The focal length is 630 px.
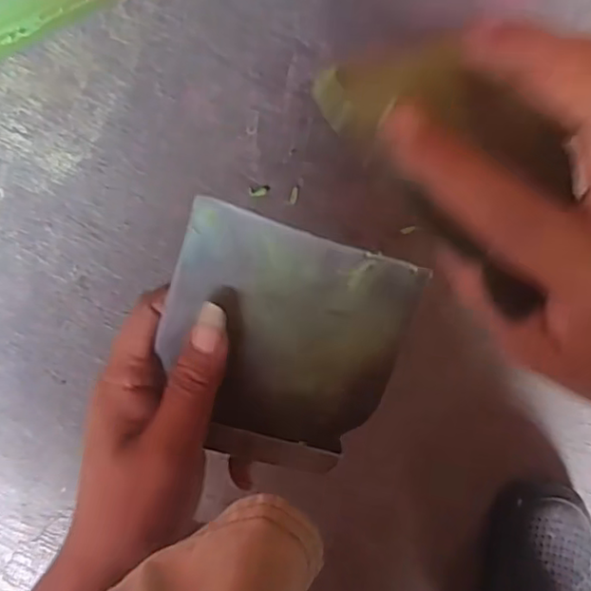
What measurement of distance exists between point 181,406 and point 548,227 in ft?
0.57

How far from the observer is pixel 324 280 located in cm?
31.0

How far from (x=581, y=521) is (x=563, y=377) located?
1.409 feet

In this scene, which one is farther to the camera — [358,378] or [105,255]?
[105,255]

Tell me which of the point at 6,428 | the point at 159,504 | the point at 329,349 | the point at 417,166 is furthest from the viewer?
the point at 6,428

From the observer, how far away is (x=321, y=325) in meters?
0.31

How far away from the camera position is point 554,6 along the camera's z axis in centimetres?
64.6

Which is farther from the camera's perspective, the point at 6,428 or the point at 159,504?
the point at 6,428

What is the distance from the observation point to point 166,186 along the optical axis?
580mm

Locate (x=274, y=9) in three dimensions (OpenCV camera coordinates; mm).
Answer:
(-20, -260, 597)

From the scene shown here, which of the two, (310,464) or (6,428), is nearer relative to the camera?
(310,464)

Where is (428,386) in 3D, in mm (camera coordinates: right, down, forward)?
(122, 85, 583)

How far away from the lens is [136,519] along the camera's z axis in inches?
11.07

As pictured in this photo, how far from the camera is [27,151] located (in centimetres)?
56.1

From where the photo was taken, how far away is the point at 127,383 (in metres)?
0.29

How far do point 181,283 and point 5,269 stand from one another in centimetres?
32.4

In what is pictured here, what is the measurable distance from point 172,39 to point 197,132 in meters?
0.09

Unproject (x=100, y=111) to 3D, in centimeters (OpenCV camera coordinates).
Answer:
(-17.5, -16.3, 57.2)

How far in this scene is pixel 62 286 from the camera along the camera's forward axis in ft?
1.84

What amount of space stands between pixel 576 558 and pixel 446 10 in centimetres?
53.1

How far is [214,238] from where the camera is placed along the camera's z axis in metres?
0.30

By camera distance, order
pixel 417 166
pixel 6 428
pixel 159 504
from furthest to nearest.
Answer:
pixel 6 428 > pixel 159 504 > pixel 417 166

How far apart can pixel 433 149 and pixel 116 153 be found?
1.412 feet
